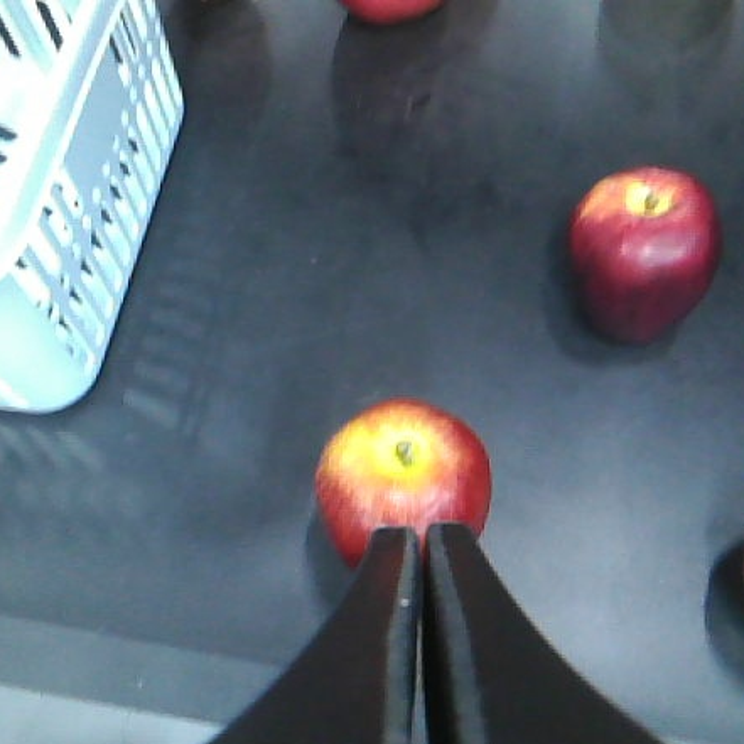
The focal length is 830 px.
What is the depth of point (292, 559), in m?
0.406
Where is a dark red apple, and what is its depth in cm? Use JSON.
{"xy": [404, 464], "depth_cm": 34.3}
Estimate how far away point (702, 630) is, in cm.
38.7
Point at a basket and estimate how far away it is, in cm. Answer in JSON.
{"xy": [24, 177], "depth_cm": 32.9}
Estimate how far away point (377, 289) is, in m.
0.475
